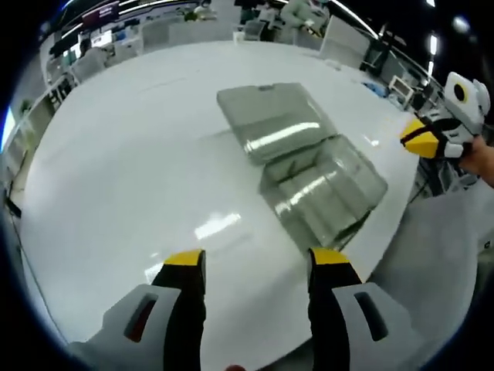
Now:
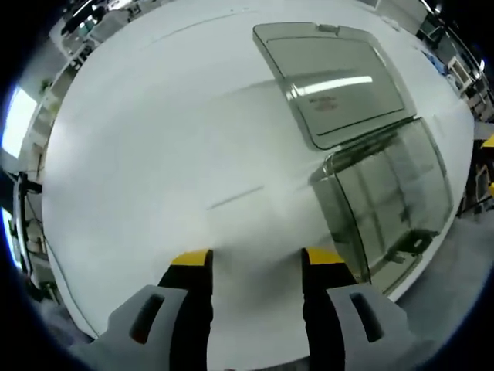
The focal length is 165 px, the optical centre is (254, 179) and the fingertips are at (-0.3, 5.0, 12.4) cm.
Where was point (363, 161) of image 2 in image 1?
[299, 175]
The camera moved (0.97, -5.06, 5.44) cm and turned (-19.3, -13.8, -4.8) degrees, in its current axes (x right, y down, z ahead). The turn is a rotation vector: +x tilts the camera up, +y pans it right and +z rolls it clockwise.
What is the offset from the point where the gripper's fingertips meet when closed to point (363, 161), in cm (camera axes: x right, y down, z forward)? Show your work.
Match in image 1: (299, 175)
Lens distortion: too large to triangulate
Depth by eye: about 13.8 cm
Right of the camera: about 11.0 cm
Down from the camera: about -1.9 cm
From the fingertips = (right, down, depth) - fingertips = (11.0, -1.9, 13.8) - (-0.3, 5.0, 12.4) = (11.3, -6.9, 1.4) cm
Between the fingers? no
